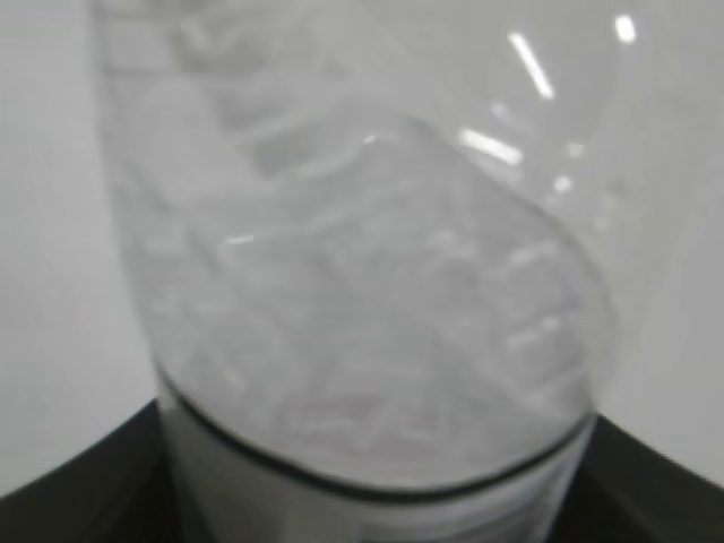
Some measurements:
<question>Looking at this photo, what's the depth of the spot at (26, 160) in cm? No need to be exact.</question>
<answer>About 43 cm</answer>
<question>Which one's nearer, the spot at (91, 291) or the spot at (690, 324)?</question>
<answer>The spot at (690, 324)</answer>
<question>Estimate depth: the spot at (619, 414). Give it in cm. No need to be exact.</question>
<answer>About 35 cm</answer>
<question>Compute the norm of the vector from the spot at (26, 160) to the spot at (43, 381). Give it in cm. No need to be exact.</question>
<answer>About 18 cm</answer>
<question>How far does the camera sit from the spot at (88, 256) in cm? No need to be exact.</question>
<answer>About 43 cm</answer>
<question>Tell me the distance from the viewpoint to the spot at (653, 397). Give it in cm. No need to be exact.</question>
<answer>About 34 cm</answer>
<question>What's the range from the camera to the spot at (43, 381) in cm? No need to be exact.</question>
<answer>About 36 cm</answer>
